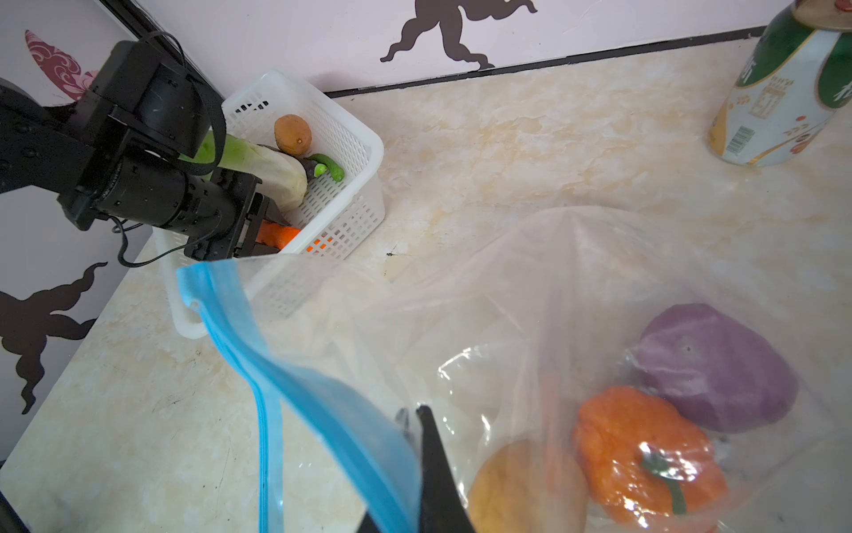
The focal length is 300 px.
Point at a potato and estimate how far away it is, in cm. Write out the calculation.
Location: (294, 139)
Edges: (274, 135), (311, 135)
Size in pixels = 311 - 274 = 37 px
Actual size: about 5.5 cm
Depth = focal length * actual size / size in pixels = 300 * 5.5 / 37 = 44.6 cm
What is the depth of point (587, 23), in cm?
40.3
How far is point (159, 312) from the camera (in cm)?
47.3
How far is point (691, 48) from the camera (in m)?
0.350
